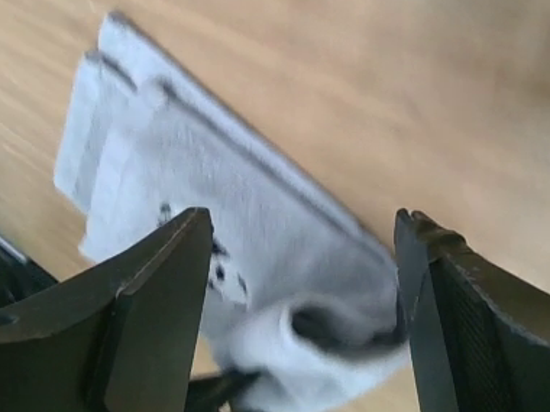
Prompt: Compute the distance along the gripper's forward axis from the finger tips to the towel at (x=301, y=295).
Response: Something like 2.7 centimetres.

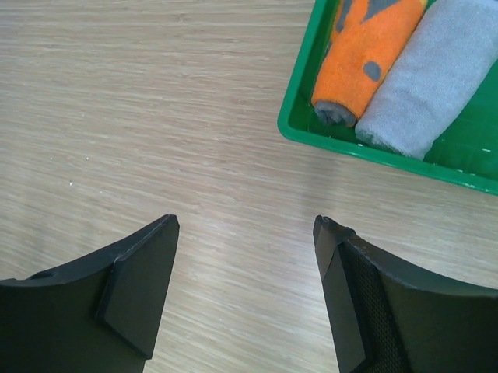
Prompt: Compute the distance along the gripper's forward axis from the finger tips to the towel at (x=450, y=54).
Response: Something like 16.9 centimetres.

